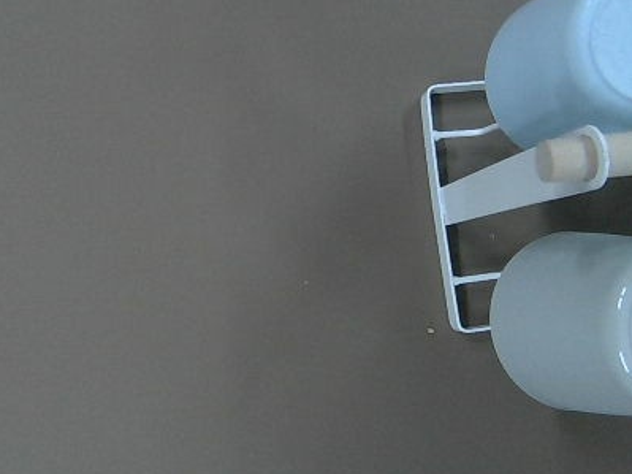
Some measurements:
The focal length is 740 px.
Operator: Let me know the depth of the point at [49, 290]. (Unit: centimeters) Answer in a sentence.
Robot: Measured from the camera, the point at [49, 290] is 37.8 cm away.
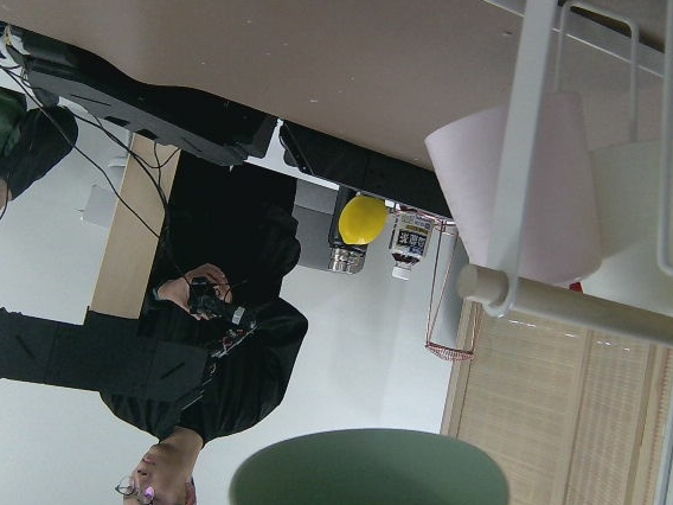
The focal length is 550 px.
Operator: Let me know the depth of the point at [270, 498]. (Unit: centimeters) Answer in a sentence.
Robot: Measured from the camera, the point at [270, 498] is 16.9 cm away.
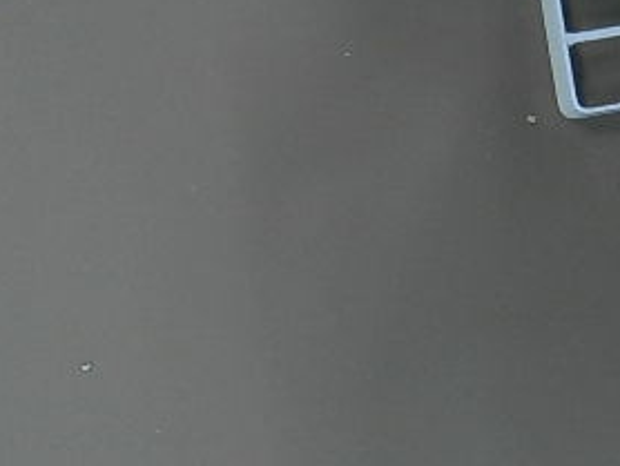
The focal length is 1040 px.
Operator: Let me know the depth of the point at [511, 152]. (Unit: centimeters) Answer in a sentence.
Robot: Measured from the camera, the point at [511, 152] is 38.7 cm away.
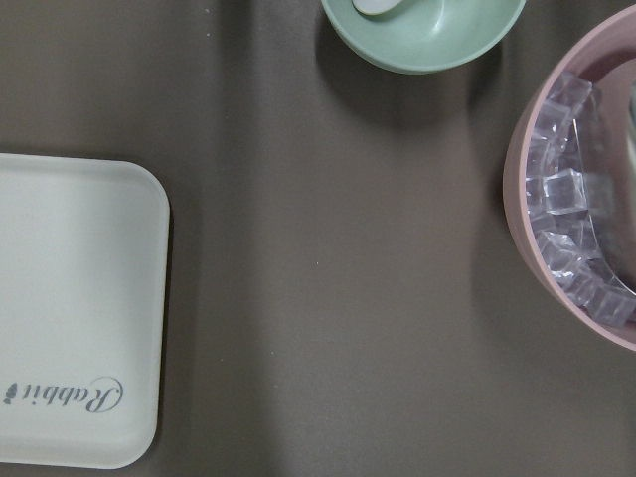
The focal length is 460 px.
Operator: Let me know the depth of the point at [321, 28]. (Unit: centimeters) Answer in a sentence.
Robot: Measured from the camera, the point at [321, 28] is 33.3 cm away.
